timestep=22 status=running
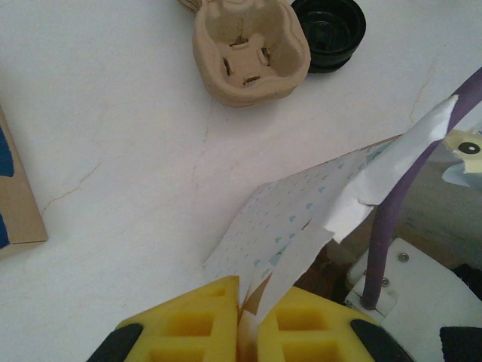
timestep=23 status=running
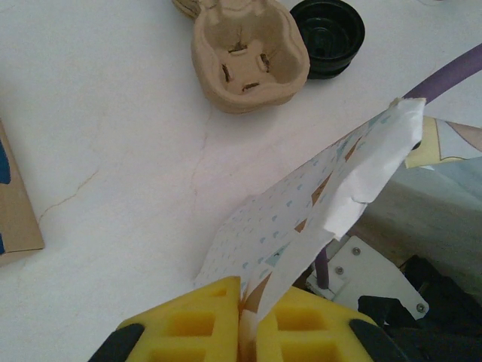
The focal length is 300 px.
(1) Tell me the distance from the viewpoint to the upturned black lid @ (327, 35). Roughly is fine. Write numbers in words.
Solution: thirty-five centimetres
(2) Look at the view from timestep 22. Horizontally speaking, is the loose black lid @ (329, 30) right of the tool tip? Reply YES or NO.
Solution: YES
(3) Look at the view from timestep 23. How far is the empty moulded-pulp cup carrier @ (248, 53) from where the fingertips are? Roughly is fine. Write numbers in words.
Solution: twenty-nine centimetres
